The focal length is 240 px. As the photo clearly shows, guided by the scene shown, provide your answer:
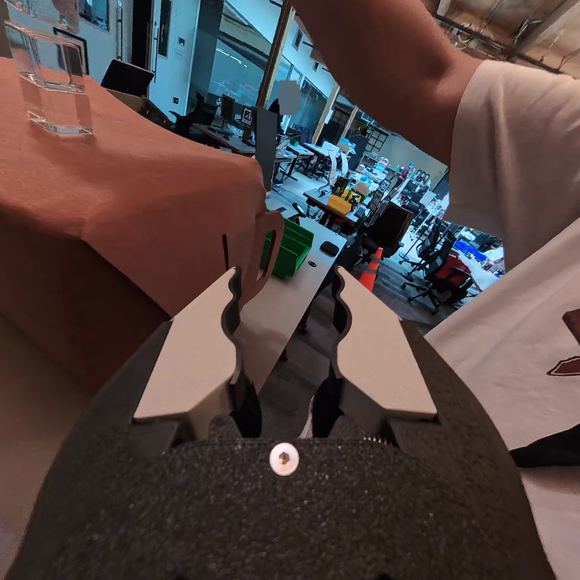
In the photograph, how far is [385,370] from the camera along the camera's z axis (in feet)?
0.239

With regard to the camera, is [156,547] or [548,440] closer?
[156,547]

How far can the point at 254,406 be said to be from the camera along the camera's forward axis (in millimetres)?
317

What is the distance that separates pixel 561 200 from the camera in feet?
0.769

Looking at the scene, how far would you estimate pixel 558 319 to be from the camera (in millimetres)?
205

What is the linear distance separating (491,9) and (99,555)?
5670 millimetres

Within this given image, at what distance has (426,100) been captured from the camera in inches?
10.46

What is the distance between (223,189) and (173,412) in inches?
10.15

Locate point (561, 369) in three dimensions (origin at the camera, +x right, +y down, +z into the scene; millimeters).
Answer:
(211, 62, 189)

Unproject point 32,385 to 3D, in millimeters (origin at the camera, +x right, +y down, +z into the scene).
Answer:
(-333, 123, 314)

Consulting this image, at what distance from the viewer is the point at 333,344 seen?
2.210 m

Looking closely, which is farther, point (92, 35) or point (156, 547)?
point (92, 35)

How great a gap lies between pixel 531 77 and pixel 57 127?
471 millimetres

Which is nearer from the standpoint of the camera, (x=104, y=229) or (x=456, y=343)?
(x=104, y=229)

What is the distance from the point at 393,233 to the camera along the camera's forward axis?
3.577 m

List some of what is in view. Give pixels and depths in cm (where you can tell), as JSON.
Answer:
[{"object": "cloth", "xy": [125, 175], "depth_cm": 21.9}, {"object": "table", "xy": [276, 317], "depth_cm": 59.6}, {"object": "green bin", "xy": [288, 251]}, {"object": "clear cube", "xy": [53, 85]}]

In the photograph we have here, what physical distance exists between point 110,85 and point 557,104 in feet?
7.770

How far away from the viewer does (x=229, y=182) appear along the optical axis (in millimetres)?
280
